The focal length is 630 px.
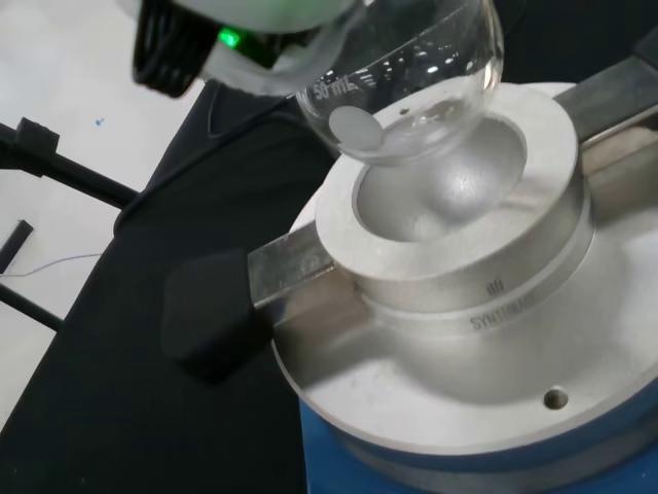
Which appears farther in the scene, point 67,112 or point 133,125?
point 67,112

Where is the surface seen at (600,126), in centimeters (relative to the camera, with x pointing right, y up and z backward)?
(7.1, 3.2, -16.9)

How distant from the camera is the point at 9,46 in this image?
3929 millimetres

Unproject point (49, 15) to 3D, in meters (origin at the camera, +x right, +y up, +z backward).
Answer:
(-1.769, 1.458, -3.978)

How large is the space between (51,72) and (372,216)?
355.9cm

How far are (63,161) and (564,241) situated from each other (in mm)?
440

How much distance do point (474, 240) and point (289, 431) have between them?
0.549 feet

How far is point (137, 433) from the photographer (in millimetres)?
335

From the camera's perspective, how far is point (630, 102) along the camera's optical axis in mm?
169

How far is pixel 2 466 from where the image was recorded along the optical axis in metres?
0.370

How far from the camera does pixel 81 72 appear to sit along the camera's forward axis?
311.0 cm

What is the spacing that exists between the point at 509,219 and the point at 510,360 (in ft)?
0.119

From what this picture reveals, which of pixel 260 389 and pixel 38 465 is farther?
pixel 38 465

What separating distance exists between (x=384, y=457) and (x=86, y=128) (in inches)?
108.47

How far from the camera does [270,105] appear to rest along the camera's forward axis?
503mm

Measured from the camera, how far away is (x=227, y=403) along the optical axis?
31.9 cm

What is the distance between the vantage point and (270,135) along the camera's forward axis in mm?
475

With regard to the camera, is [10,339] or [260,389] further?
[10,339]

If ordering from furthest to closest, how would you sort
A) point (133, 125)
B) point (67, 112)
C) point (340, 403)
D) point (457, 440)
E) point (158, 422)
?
point (67, 112) > point (133, 125) > point (158, 422) > point (340, 403) > point (457, 440)

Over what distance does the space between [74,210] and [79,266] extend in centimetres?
35.0

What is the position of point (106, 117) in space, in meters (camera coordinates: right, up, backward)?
(-0.941, 0.543, -2.641)

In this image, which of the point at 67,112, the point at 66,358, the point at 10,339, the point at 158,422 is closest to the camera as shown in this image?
the point at 158,422

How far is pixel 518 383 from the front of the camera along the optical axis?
0.513ft
